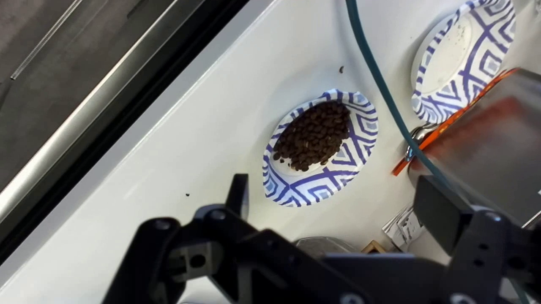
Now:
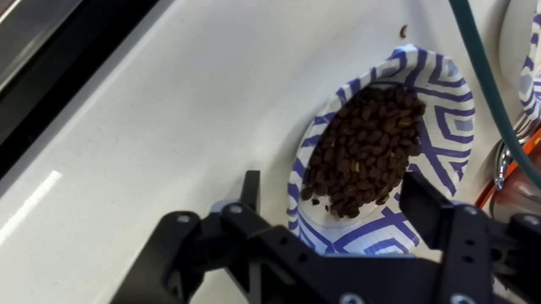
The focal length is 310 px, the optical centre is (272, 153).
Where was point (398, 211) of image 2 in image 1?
[332, 169]
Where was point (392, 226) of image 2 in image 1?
[327, 178]
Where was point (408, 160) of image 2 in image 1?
[341, 140]
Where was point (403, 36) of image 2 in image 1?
[341, 72]
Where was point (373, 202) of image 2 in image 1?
[318, 163]
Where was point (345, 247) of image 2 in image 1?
[296, 187]
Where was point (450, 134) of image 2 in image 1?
[364, 129]
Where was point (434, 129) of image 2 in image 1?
[356, 125]
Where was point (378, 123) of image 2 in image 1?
[320, 121]
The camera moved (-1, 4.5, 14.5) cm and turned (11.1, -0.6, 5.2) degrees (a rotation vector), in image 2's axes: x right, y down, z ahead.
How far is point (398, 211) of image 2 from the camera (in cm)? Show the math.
In image 1: (332, 169)
Lens distortion: small
Without the rotation = (332, 169) rotated by (-11.1, 0.6, -5.2) degrees = (341, 225)
Shift in x = 341 - 398 = -57 px
Pixels from centre = 341 - 272 = 69 px
Depth = (focal length * move right - pixels from centre * move ahead) / shift = (310 * (-1) - 69 * 14.5) / (-57) = (-310 - 1000.5) / (-57) = -1310.5 / (-57) = 23.0 cm
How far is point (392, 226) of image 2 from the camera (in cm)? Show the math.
In image 1: (327, 178)
Lens distortion: small
Without the rotation = (327, 178) rotated by (-11.1, 0.6, -5.2) degrees = (337, 235)
Shift in x = 337 - 392 = -55 px
Pixels from centre = 337 - 272 = 65 px
Depth = (focal length * move right - pixels from centre * move ahead) / shift = (310 * (-1) - 65 * 14.5) / (-55) = (-310 - 942.5) / (-55) = -1252.5 / (-55) = 22.8 cm
